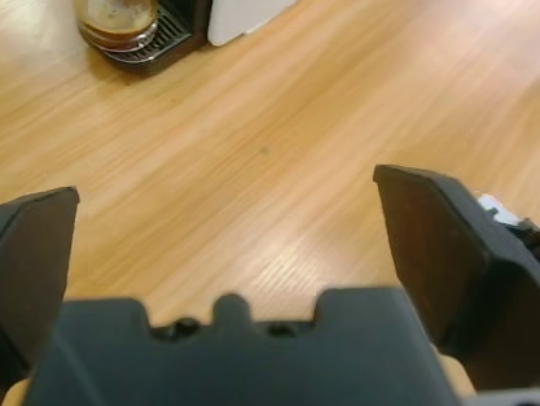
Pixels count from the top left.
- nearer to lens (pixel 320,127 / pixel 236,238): pixel 236,238
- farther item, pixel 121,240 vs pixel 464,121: pixel 464,121
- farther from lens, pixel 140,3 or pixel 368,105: pixel 368,105
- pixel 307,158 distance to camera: 35.6cm
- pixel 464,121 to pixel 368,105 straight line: 10.7cm
